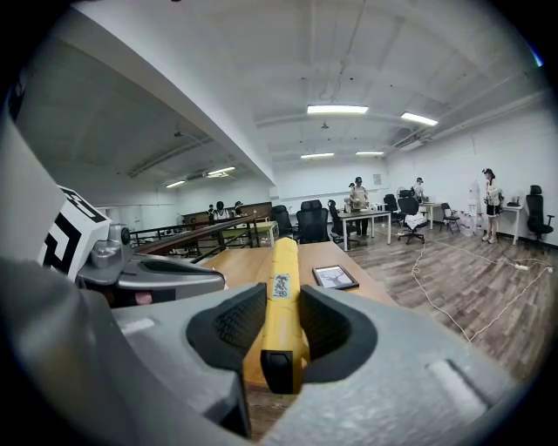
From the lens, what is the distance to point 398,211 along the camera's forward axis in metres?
4.140

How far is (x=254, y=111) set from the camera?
2.733 m

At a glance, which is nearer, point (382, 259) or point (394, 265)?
point (394, 265)

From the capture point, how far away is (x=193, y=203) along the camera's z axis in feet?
19.697

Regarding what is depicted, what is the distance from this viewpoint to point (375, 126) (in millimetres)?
3410

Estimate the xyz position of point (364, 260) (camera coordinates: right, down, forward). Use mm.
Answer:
(1536, 753, 2161)

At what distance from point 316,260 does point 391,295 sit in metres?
1.264

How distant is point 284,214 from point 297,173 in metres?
3.248

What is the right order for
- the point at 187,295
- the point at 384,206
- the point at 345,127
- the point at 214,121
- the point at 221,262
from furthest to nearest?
the point at 384,206 > the point at 345,127 > the point at 214,121 > the point at 221,262 > the point at 187,295

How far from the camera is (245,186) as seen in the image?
5.883 metres

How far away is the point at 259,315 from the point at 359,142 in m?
6.331

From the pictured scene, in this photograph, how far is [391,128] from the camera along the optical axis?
331.8 cm

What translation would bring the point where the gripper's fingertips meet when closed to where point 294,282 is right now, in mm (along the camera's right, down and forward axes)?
(18, 6, 10)

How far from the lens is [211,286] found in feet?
0.377

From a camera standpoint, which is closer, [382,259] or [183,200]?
[382,259]

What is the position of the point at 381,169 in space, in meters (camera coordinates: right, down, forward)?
(4.661, -2.362, 5.119)

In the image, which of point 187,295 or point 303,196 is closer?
point 187,295

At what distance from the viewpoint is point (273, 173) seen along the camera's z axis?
552.3 centimetres

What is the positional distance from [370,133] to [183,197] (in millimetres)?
9048

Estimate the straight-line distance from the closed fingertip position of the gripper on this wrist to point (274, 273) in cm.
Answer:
1.6

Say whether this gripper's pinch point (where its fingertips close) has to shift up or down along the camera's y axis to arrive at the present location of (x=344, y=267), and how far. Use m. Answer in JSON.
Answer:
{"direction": "down", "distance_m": 0.198}

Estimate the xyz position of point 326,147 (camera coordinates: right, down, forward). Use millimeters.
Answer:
(1740, -2833, 4665)

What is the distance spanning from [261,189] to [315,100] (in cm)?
407.2

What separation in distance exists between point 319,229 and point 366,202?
2.213 m

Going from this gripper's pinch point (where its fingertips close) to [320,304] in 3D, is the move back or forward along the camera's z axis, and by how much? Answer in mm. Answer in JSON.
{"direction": "back", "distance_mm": 35}

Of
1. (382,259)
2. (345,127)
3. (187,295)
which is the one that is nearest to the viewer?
(187,295)

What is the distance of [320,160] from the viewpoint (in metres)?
5.576
